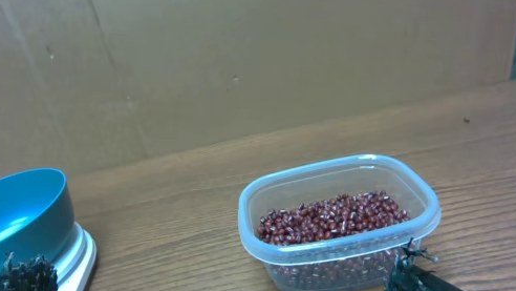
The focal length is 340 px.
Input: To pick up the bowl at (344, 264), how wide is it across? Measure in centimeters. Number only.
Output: 15.1
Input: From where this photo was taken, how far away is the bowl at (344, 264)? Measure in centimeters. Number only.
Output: 26.1
